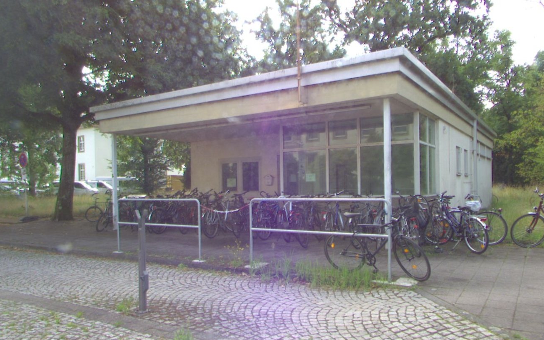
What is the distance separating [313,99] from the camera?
29.8 ft

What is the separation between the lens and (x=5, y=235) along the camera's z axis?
1275 cm

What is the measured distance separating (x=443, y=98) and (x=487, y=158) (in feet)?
36.4

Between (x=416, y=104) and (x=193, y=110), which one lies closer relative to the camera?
(x=416, y=104)

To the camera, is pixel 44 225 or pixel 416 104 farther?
pixel 44 225

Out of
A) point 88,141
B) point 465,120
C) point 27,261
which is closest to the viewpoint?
point 27,261

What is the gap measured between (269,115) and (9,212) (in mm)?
17446

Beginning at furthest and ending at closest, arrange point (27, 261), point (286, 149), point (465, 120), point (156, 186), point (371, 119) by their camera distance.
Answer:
point (156, 186) > point (465, 120) > point (286, 149) > point (371, 119) > point (27, 261)

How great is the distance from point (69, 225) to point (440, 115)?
13010 millimetres

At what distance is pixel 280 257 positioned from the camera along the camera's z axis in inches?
309

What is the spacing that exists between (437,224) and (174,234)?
7.14 metres

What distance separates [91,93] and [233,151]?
6654mm

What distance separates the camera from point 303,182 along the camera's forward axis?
1148cm

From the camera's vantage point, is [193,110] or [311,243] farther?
[193,110]

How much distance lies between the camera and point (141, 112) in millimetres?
12084

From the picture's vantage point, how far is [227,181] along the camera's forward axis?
58.5 ft

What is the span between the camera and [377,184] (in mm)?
14739

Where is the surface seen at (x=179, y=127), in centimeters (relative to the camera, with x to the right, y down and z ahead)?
(-272, -118, 1214)

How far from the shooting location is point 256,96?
9913mm

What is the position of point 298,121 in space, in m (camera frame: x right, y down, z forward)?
(0.73, -1.28, 11.45)

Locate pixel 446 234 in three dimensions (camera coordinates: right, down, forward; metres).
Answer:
(3.21, 1.14, 7.56)

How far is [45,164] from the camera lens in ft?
119

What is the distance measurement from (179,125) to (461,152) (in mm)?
9602
